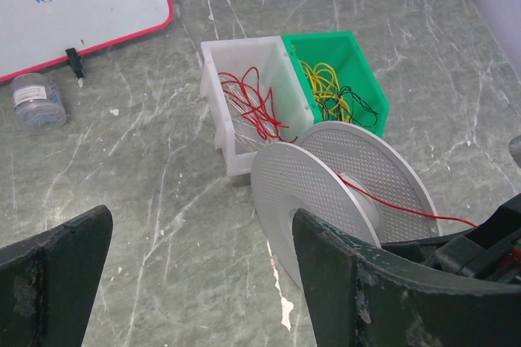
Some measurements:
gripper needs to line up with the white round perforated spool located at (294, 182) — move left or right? right
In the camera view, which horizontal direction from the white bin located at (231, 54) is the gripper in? left
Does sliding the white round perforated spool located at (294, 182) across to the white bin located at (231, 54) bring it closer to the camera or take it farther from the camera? farther
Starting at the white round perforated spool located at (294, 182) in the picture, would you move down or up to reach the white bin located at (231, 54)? up
